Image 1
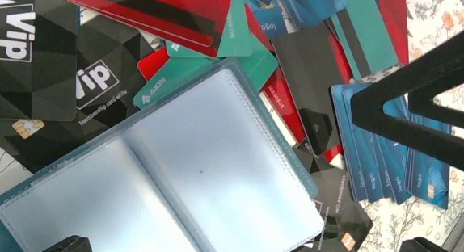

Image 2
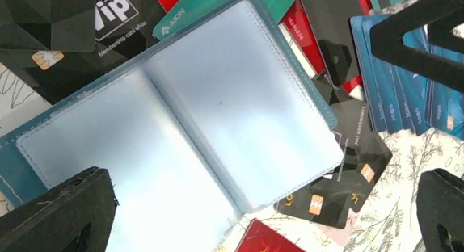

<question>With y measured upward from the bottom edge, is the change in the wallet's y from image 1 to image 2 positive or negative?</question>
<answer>positive</answer>
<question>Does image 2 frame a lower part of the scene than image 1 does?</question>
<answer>yes</answer>
